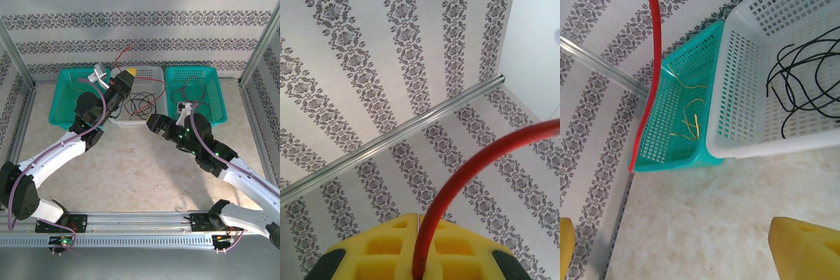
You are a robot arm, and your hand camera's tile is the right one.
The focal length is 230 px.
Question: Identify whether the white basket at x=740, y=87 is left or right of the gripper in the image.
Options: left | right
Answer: right

